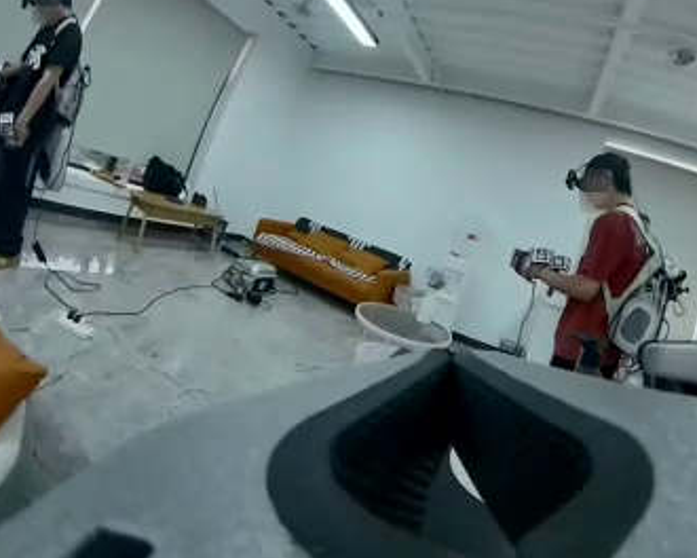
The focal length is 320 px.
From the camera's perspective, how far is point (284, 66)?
388.6 centimetres

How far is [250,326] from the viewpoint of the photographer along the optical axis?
2422 millimetres

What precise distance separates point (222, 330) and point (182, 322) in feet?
0.847

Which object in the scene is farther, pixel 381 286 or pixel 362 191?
pixel 362 191

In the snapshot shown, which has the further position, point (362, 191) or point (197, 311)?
point (362, 191)

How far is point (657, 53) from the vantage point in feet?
3.923

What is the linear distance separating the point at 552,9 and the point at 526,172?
67.95 inches

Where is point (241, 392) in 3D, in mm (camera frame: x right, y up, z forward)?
(-551, -580, 1712)

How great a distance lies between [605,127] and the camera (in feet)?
7.737

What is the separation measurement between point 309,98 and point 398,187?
201.5 centimetres

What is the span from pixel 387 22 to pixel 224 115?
2296 mm

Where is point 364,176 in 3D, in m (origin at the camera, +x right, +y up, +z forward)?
(0.158, 1.242, 3.806)

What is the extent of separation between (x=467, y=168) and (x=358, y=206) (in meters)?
1.417

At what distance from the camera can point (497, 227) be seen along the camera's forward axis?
303.4cm

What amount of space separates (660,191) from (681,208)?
0.318 metres

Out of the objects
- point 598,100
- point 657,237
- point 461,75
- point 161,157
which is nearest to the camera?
point 598,100

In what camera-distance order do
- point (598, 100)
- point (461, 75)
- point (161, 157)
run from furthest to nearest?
point (161, 157) > point (461, 75) > point (598, 100)

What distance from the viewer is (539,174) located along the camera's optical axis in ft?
9.083

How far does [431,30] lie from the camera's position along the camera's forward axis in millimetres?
2402

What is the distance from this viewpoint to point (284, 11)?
3.136 meters

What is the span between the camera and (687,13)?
0.745 meters

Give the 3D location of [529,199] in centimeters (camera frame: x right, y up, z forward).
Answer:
(184.5, 76.8, 284.7)
